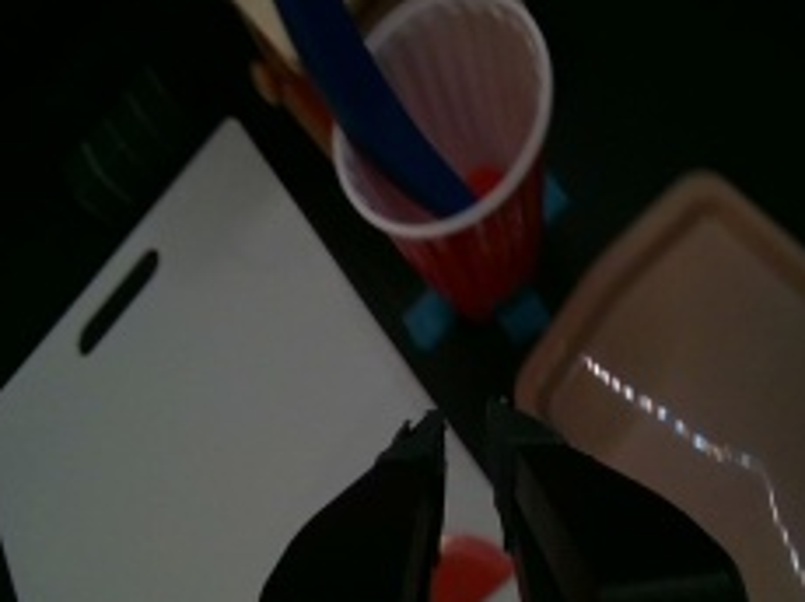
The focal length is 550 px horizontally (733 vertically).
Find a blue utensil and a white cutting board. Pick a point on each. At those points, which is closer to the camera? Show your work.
Blue utensil: pixel (320, 26), depth ≈ 21.2 cm
White cutting board: pixel (145, 488), depth ≈ 35.7 cm
Depths: 21.2 < 35.7
Closer: blue utensil
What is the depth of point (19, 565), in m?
0.368
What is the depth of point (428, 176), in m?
0.242
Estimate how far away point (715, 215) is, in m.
0.294
